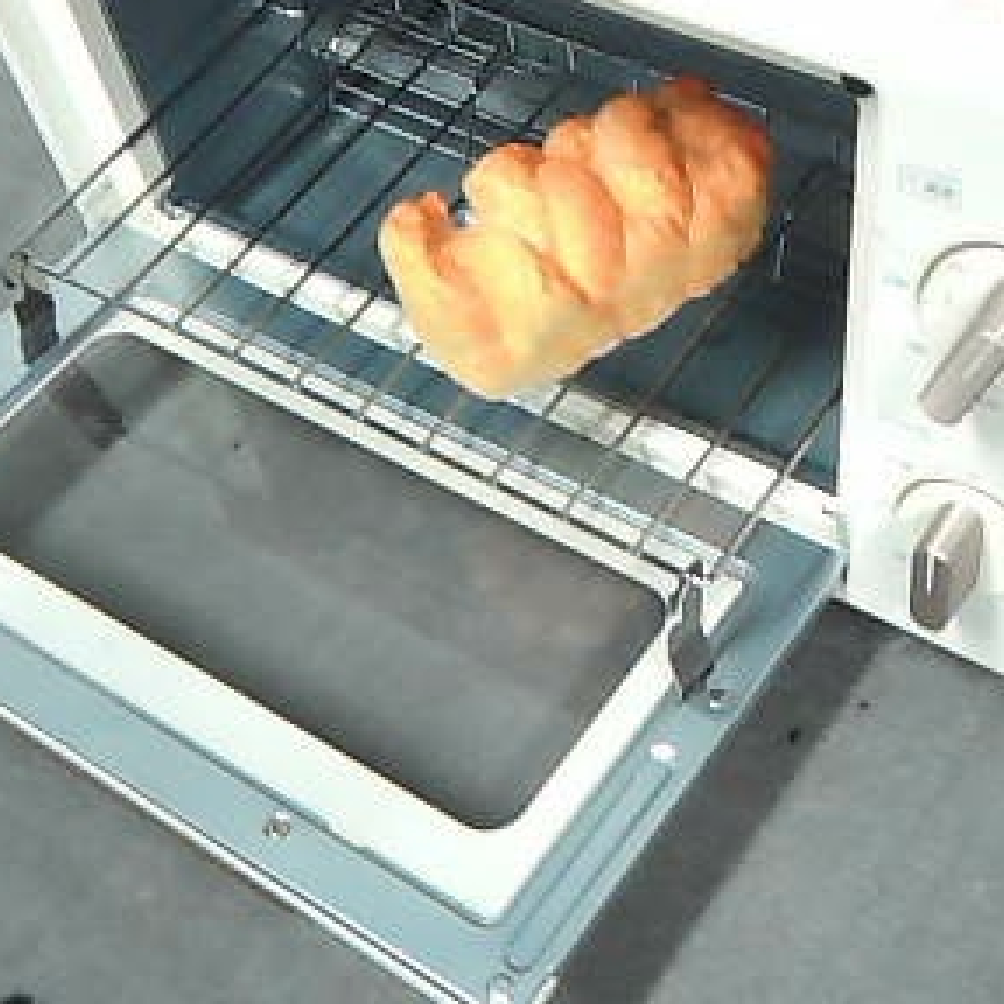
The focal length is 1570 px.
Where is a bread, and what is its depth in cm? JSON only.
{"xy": [620, 222], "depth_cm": 40.2}
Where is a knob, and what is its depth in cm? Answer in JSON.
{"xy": [998, 316], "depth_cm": 31.0}
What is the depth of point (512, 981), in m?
0.381
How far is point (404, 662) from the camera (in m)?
0.485
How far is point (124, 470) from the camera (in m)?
0.542
